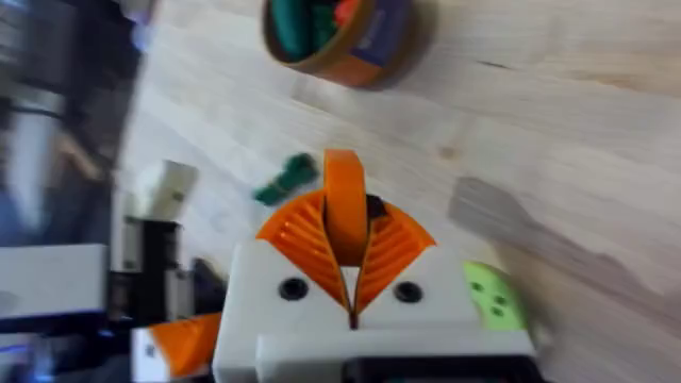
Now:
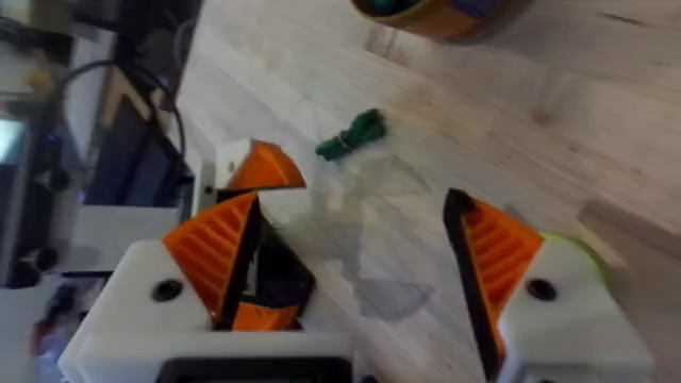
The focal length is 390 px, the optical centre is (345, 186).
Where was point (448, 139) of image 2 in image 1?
[370, 177]
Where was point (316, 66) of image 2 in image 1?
[250, 116]
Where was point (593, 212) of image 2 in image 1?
[496, 235]
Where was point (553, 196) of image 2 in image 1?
[463, 223]
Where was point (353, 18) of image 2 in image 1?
[279, 70]
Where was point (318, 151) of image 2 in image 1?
[256, 196]
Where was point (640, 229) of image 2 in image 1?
[536, 247]
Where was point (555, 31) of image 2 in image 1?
[449, 74]
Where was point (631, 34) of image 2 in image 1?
[508, 75]
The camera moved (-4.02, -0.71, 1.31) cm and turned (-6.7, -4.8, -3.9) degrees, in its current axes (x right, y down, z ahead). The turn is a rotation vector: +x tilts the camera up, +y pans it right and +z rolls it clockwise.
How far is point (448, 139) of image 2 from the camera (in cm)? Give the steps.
In image 1: (370, 177)
Lens distortion: small
Without the rotation = (370, 177) rotated by (6.7, 4.8, 3.9) degrees = (406, 134)
Parallax in x = 406 - 448 = -42 px
Pixels from centre = 406 - 345 = 61 px
Depth = (focal length · move right - pixels from centre · move ahead) / parallax = (390 · (-4.02) - 61 · 1.31) / (-42) = (-1567.8 - 79.91) / (-42) = -1647.71 / (-42) = 39.2 cm
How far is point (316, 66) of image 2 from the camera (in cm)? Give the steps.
In image 1: (250, 116)
Lens distortion: small
Without the rotation = (250, 116) rotated by (6.7, 4.8, 3.9) degrees = (288, 64)
Parallax in x = 288 - 316 = -28 px
Pixels from centre = 288 - 345 = -57 px
Depth = (focal length · move right - pixels from centre · move ahead) / parallax = (390 · (-4.02) - (-57) · 1.31) / (-28) = (-1567.8 - (-74.67)) / (-28) = -1493.13 / (-28) = 53.3 cm
